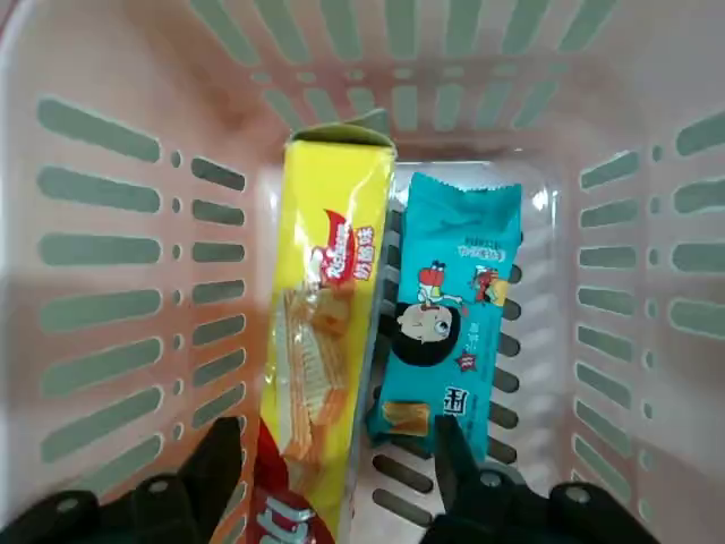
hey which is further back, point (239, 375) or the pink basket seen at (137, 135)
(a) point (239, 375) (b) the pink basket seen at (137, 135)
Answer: a
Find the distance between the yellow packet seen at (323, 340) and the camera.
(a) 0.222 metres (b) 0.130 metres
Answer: b
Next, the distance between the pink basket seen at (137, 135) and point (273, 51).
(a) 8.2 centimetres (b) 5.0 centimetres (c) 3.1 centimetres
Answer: b
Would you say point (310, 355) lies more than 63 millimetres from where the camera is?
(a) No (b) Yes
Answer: b
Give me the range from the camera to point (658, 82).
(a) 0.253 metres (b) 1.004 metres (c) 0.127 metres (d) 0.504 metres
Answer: c
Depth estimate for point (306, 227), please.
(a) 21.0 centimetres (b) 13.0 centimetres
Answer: b
